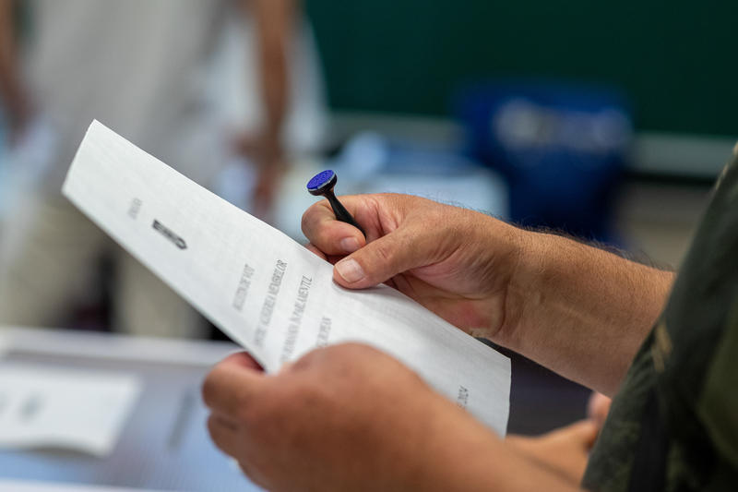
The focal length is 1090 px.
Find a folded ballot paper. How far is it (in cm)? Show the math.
Pixel: (269, 276)
Opposite edges: (70, 173), (505, 405)
Span in the image = √((505 − 70)² + (405 − 173)²) = 493 px
True span ≈ 28.0 cm
Distance from the camera = focal length × true span ÷ span in the image = 1090 × 28.0 ÷ 493 = 61.9 cm
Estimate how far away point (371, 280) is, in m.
0.660
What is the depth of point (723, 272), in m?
0.518
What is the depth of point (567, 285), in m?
0.749
